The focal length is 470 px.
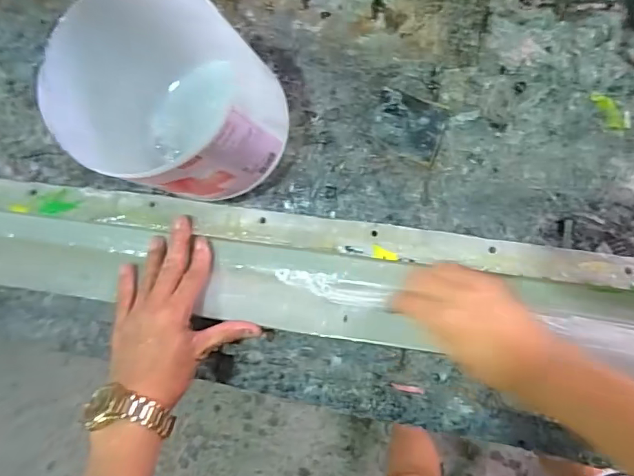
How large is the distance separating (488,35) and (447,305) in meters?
0.27

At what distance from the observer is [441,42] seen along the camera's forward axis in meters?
0.45

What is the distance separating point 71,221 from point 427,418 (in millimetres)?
397

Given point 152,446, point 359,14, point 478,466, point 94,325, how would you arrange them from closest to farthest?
point 152,446, point 359,14, point 94,325, point 478,466

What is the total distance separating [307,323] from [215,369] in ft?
0.47

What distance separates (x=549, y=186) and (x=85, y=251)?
451 millimetres

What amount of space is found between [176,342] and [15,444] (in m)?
1.56

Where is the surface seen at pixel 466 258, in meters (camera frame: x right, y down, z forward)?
(0.132, 0.018, 0.402)

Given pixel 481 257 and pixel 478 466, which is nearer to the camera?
pixel 481 257

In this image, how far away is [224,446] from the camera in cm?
135.6

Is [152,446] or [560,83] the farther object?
[560,83]

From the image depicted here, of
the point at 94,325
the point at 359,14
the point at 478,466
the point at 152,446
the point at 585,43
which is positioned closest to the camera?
the point at 152,446

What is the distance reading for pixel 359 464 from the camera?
1281mm

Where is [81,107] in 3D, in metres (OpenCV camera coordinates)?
(-0.186, -0.104, 0.399)

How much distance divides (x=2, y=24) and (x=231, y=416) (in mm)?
1084

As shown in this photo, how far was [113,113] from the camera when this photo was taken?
44.5 cm

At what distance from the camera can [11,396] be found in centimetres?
161.0

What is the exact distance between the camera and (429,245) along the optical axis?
0.41 metres

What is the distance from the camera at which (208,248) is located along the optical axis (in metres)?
0.47

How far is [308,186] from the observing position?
0.48 m

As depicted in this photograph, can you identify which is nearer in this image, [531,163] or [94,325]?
[531,163]

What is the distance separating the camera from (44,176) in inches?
21.84

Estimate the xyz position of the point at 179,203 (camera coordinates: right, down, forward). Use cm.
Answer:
(-12.8, -3.3, 46.6)
